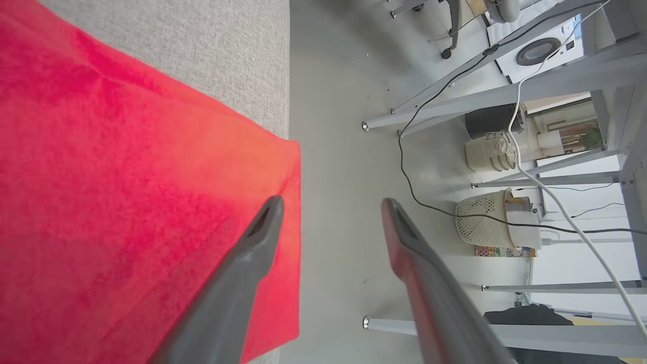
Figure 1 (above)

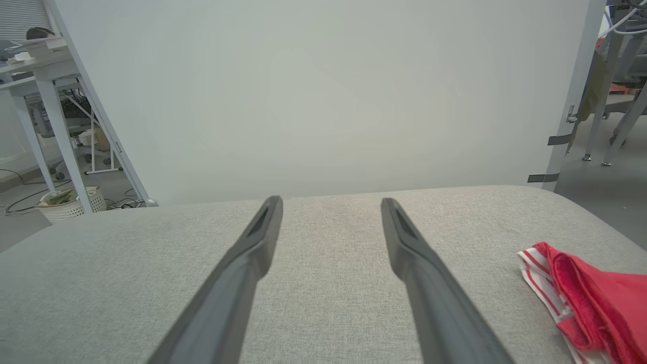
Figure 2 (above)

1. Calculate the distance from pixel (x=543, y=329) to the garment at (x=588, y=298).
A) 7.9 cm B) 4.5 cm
B
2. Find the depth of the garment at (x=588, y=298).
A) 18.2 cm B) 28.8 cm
A
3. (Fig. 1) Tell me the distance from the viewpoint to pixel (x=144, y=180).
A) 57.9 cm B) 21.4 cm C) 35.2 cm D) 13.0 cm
D
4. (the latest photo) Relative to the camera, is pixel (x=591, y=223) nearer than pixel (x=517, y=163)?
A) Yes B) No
A
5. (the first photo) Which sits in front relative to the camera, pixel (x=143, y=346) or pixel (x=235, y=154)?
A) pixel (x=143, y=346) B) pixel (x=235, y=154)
A
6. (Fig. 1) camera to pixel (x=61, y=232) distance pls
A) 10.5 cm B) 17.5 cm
A
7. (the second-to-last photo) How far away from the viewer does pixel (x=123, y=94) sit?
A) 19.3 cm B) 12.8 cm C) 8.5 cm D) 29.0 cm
B
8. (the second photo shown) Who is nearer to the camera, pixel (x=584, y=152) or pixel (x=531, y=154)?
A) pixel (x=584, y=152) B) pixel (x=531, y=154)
B
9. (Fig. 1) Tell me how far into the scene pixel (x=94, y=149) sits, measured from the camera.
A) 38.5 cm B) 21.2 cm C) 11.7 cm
C
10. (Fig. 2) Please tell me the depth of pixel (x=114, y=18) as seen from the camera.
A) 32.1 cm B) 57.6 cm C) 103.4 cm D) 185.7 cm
B
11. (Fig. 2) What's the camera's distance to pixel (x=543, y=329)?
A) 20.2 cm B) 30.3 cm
A
